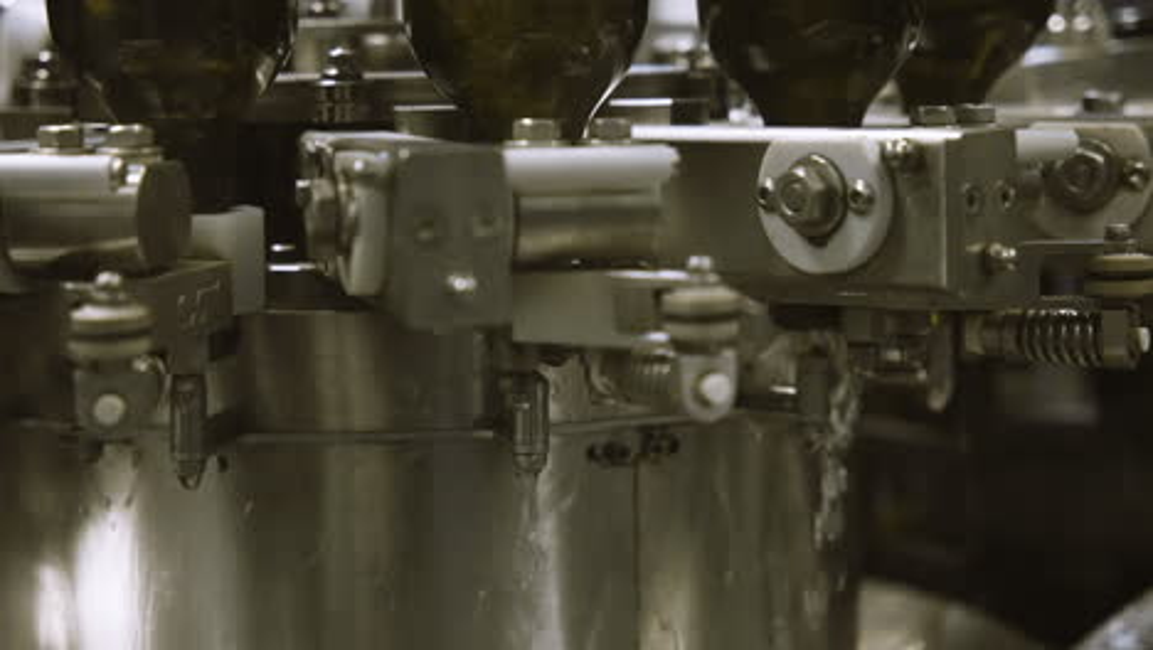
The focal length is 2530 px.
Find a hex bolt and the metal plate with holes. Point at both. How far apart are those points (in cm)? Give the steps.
Hex bolt: at (811, 198), depth ~ 78.3 cm
Metal plate with holes: at (449, 237), depth ~ 73.0 cm
Gap in the image plane ~ 11.0 cm
Depth gap = 78.3 - 73.0 = 5.3 cm
Distance = sqrt(gap in the image plane**2 + depth gap**2) = sqrt(11.0**2 + 5.3**2) = 12.2 cm
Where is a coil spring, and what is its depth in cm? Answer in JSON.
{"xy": [1058, 338], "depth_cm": 85.3}
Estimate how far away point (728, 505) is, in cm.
89.9
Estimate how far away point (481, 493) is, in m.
0.85
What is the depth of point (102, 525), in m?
0.86
